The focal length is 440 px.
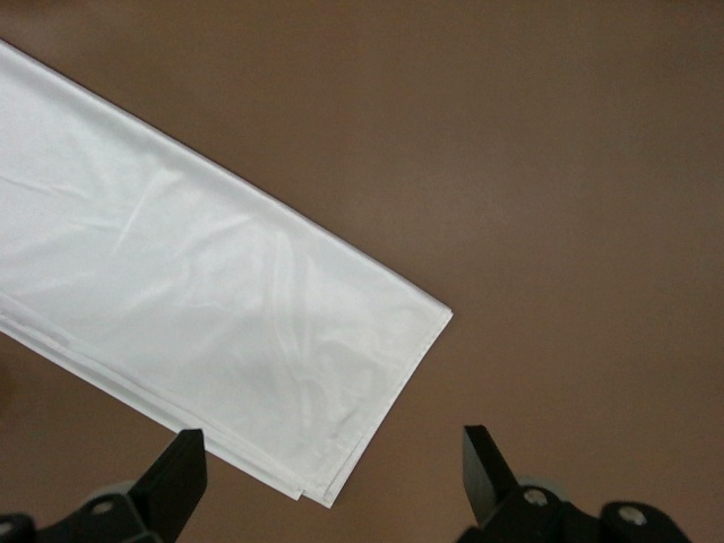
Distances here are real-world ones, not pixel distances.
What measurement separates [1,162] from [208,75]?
0.306m

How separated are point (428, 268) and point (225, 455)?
1.274 feet

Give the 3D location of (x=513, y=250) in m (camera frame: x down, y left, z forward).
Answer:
(-0.031, -0.205, 0.605)

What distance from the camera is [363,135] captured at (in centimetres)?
59.7

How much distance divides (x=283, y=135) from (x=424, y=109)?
0.643ft

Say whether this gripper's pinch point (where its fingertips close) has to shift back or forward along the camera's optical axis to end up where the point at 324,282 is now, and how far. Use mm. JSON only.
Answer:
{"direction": "forward", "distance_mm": 440}

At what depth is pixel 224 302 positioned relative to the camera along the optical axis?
60.6 centimetres

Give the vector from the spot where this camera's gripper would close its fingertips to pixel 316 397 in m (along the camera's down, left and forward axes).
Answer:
(0.114, 0.057, 0.449)

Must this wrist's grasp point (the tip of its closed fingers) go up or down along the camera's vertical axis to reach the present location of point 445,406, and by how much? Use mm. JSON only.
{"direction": "down", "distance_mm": 128}

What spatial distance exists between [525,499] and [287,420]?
552 mm

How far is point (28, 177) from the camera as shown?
0.594 metres

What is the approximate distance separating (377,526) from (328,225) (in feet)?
1.429

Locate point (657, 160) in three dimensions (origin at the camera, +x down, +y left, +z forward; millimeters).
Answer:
(-156, -404, 598)

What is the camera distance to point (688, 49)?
590mm

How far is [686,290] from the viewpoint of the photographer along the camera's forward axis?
0.607 metres

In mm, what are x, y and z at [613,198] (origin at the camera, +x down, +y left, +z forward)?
(-103, -344, 601)

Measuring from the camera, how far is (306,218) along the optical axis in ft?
1.967

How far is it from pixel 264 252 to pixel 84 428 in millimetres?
360

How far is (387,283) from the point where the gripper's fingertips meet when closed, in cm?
44.4

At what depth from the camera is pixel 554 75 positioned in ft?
1.944

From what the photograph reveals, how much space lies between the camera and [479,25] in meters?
0.590

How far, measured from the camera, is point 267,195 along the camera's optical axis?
0.598m
